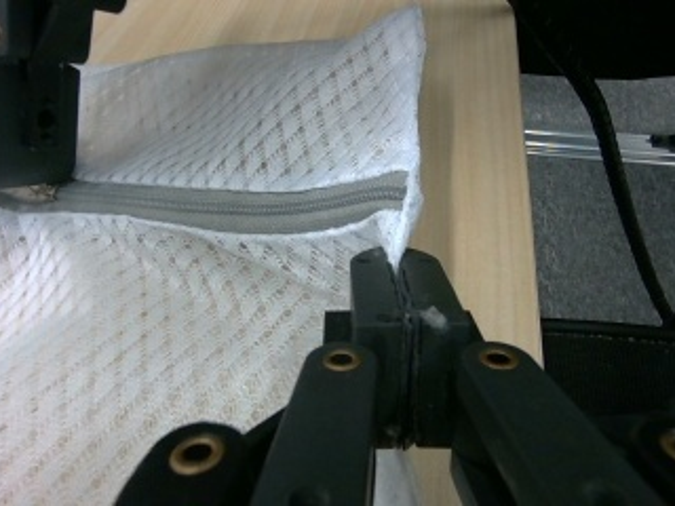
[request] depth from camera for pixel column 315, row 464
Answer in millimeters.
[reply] 51 millimeters
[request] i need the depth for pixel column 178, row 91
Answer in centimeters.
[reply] 19.4 centimeters
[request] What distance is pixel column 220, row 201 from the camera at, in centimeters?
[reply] 15.8 centimeters
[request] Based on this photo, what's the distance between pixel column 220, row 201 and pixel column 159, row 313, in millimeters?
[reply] 43 millimeters
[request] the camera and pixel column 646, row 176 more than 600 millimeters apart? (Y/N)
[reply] Y
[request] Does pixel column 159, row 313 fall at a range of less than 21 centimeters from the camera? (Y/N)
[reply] Y
